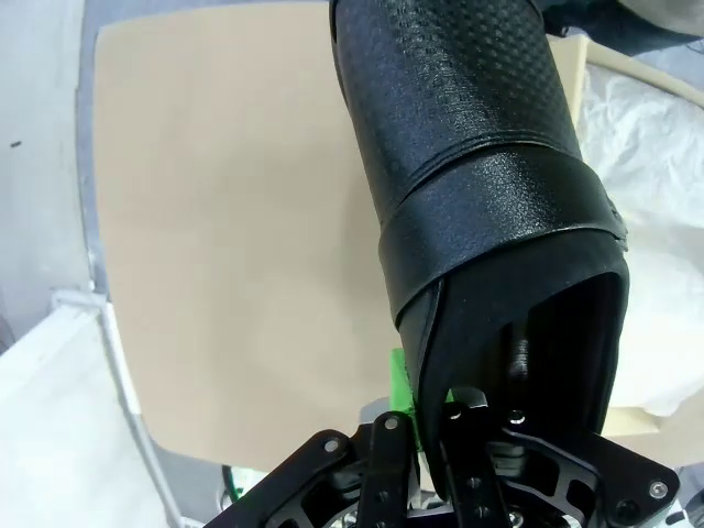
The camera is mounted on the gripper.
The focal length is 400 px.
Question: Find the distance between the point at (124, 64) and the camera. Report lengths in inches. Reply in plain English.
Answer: The depth is 13.0 inches.

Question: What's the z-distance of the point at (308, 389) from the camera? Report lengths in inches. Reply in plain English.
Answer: It's about 18.6 inches away.

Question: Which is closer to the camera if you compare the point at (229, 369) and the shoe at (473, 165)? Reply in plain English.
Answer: It looks like the shoe at (473, 165) is nearer.

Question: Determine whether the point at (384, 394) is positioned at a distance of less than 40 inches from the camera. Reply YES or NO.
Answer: YES

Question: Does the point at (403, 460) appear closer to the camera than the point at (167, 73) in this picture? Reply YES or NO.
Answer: YES

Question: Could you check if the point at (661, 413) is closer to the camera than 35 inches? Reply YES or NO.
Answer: YES

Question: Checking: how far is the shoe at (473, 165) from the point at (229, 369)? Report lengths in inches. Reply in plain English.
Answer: Straight line: 17.5 inches.

